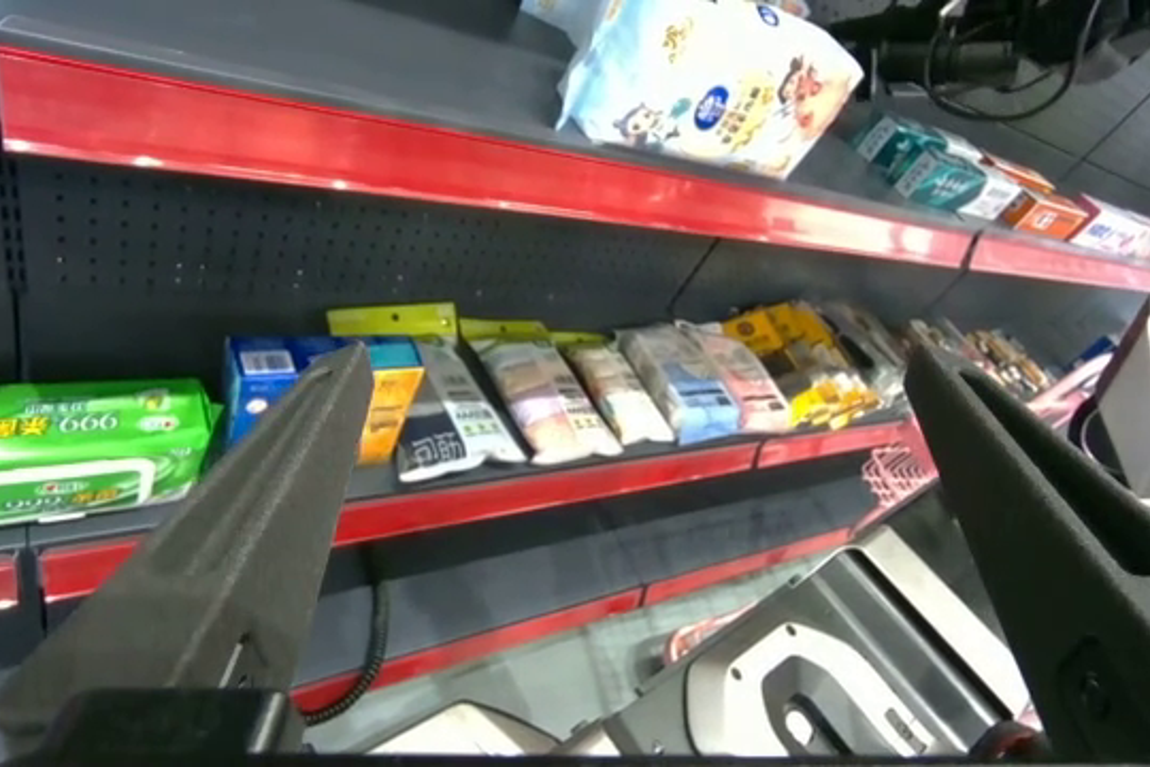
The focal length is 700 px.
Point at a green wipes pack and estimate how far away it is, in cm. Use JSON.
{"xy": [30, 450], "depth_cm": 51.4}
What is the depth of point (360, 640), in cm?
102.4
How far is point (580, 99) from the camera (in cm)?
44.9
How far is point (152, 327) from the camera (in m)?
0.705
